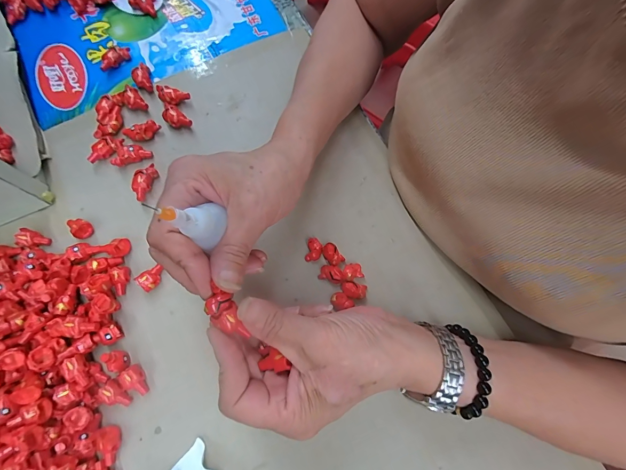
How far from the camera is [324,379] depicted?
0.18m

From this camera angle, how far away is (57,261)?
272 mm

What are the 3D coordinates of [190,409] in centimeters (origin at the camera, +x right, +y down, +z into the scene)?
(-9.9, 14.1, 25.2)

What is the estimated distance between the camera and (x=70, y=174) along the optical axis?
0.32m

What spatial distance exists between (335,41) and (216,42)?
0.525 ft

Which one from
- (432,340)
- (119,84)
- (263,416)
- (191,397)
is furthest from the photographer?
(119,84)

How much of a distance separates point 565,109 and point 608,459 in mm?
233

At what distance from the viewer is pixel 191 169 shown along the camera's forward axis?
182 mm

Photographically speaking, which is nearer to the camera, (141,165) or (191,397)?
(191,397)

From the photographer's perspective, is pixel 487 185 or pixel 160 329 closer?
pixel 487 185

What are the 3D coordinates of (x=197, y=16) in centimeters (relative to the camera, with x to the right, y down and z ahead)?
(-13.7, -25.8, 37.5)

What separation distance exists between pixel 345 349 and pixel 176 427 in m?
0.17

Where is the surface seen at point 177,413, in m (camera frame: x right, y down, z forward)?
(-0.108, 0.143, 0.251)

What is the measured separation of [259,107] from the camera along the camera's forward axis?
1.111 feet

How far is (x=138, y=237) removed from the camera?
0.962 feet

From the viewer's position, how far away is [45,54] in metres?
0.36

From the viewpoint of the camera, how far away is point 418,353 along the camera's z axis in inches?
7.63

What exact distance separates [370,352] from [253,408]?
7.2 centimetres

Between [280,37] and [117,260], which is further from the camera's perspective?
[280,37]

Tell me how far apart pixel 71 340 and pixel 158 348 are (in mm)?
66

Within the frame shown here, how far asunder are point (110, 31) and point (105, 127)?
0.15 m

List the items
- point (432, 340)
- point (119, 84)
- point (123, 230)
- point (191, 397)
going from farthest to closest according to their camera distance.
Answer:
point (119, 84) → point (123, 230) → point (191, 397) → point (432, 340)

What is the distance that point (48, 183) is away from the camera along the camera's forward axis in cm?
31.4
